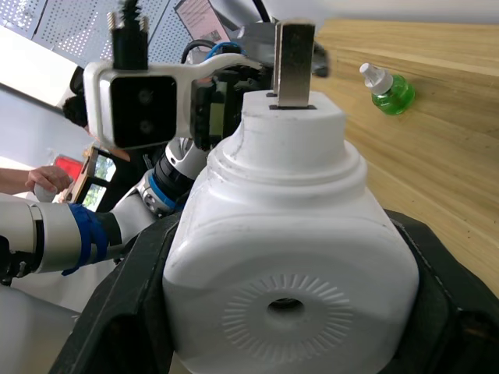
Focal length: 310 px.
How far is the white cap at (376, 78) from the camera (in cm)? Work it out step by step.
Actual span: about 4.5 cm
Edge pixels: (363, 64), (388, 90)
Span in pixels = sqrt((388 - 363)^2 + (90 - 64)^2) = 36 px
Distance = focal length * actual span / span in pixels = 310 * 4.5 / 36 = 38.8 cm
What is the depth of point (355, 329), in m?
0.07
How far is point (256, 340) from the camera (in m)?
0.07
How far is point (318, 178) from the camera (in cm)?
6.2
